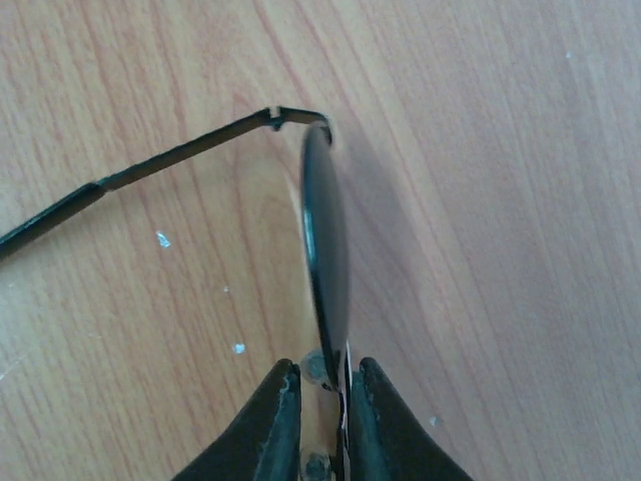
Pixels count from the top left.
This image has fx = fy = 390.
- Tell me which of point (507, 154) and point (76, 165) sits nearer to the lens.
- Point (76, 165)
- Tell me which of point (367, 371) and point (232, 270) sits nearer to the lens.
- Point (367, 371)
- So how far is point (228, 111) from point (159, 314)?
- About 5.7 cm
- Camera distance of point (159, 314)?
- About 10.1 cm
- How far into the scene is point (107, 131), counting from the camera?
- About 9.8 cm
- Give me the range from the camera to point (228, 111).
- About 10.8 cm
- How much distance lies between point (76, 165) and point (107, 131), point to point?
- About 1.1 cm
